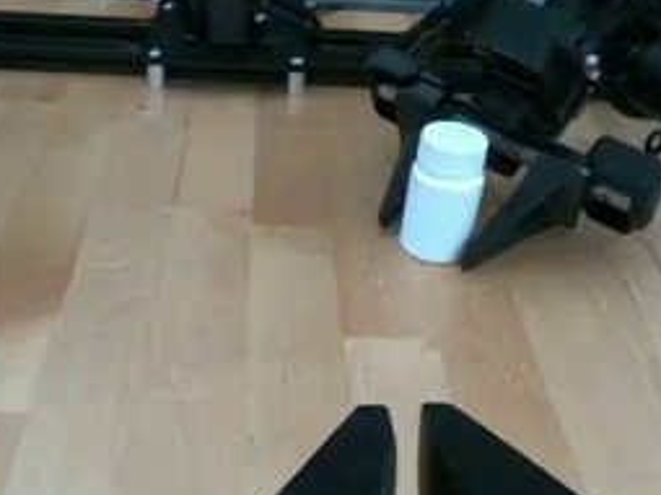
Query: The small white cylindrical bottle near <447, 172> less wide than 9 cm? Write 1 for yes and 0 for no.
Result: 1
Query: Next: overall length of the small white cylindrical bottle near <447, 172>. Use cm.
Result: 7.5 cm
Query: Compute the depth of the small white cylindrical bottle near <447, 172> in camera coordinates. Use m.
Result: 0.434 m
